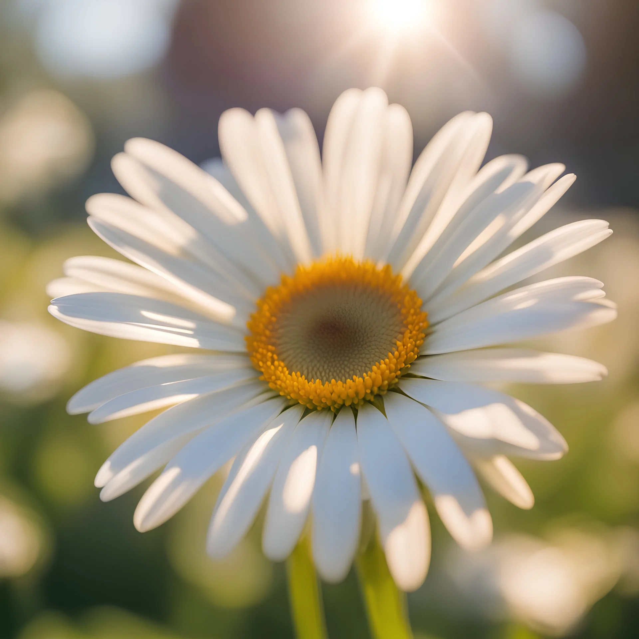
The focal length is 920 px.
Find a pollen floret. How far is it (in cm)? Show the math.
Pixel: (335, 332)
Edge pixels: (250, 354), (423, 312)
Span in pixels = √((423 − 250)² + (354 − 312)²) = 178 px
True span ≈ 1.9 cm
Depth = focal length × true span / span in pixels = 920 × 1.9 / 178 = 9.8 cm
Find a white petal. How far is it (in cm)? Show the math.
Pixel: (508, 367)
Edge pixels: (410, 365), (606, 371)
Span in pixels = √((606 − 410)² + (371 − 365)²) = 196 px
True span ≈ 1.7 cm
Depth = focal length × true span / span in pixels = 920 × 1.7 / 196 = 8.0 cm
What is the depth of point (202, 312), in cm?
10.1
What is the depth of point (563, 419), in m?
0.119
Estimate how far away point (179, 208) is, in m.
0.099
